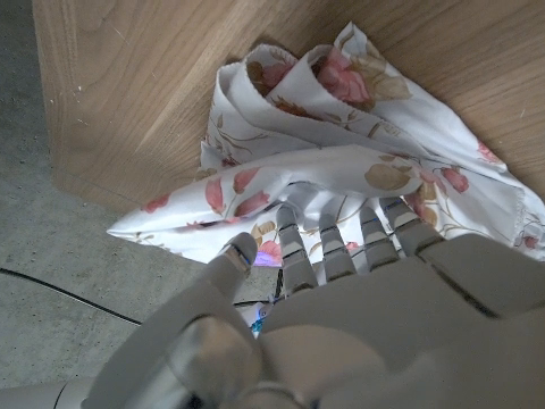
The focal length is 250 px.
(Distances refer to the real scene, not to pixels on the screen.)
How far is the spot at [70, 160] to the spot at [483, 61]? 727 mm.
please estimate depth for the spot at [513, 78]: 150 mm.
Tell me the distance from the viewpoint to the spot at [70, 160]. 605 mm.
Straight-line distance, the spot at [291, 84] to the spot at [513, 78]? 147 mm.
